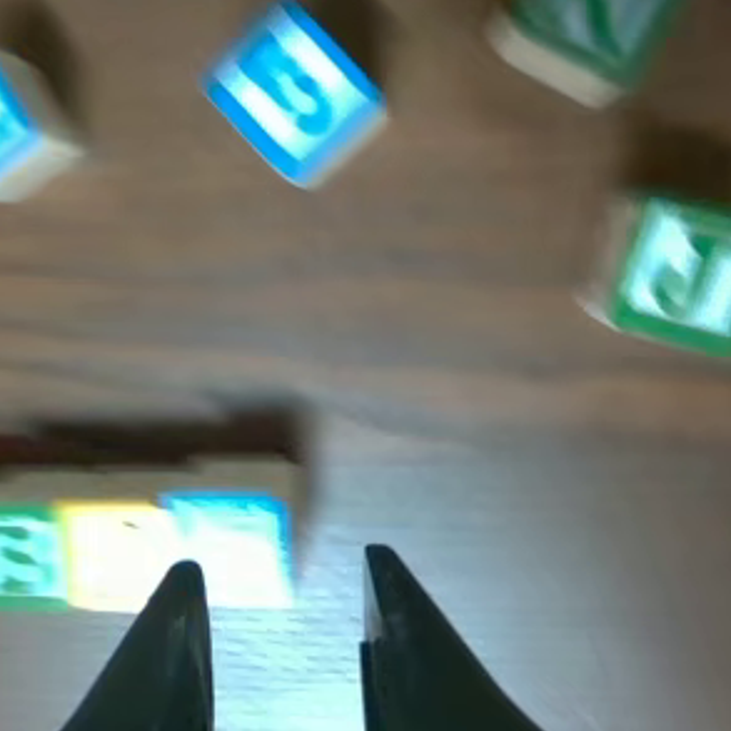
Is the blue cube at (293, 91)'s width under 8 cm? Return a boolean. True
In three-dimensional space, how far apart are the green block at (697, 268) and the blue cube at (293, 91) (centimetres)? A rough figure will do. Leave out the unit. 10
